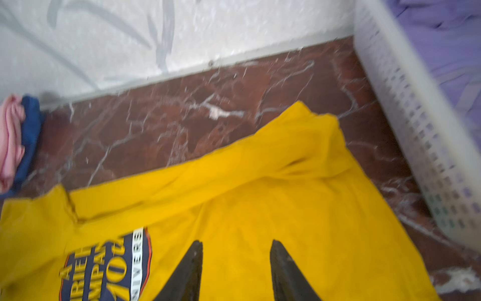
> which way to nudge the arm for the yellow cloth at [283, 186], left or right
right
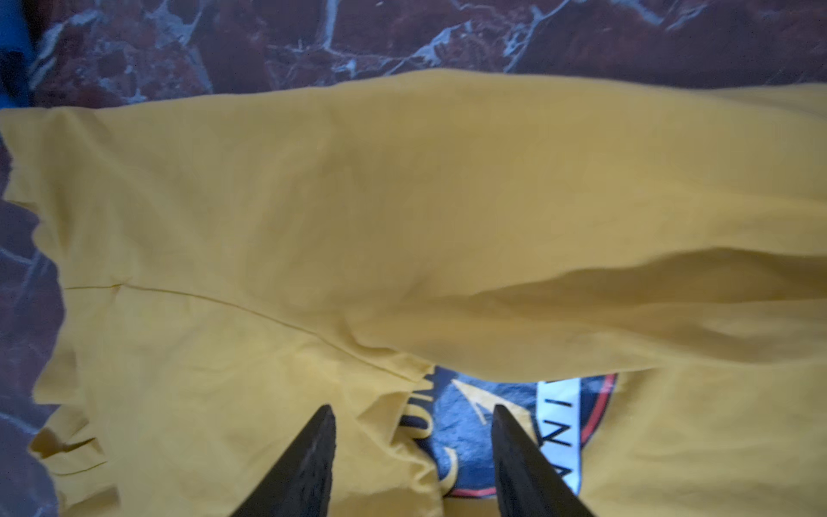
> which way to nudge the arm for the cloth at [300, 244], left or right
left
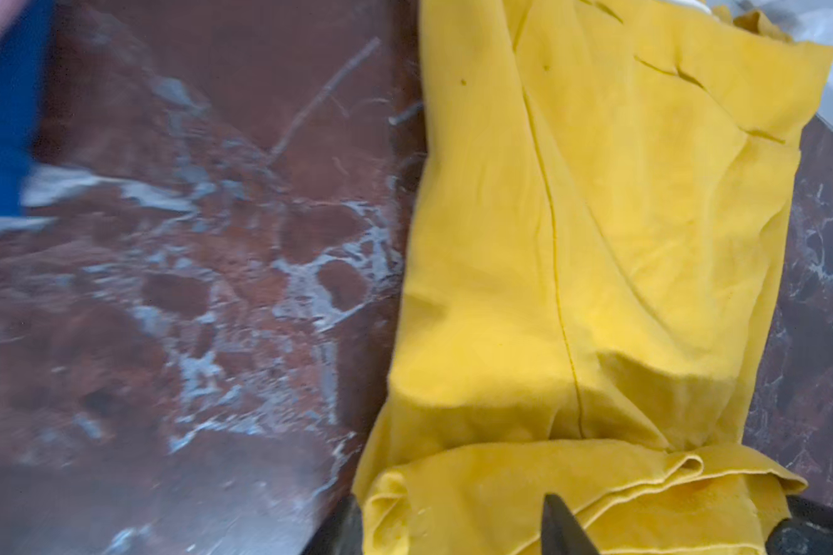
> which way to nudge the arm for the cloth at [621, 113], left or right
right
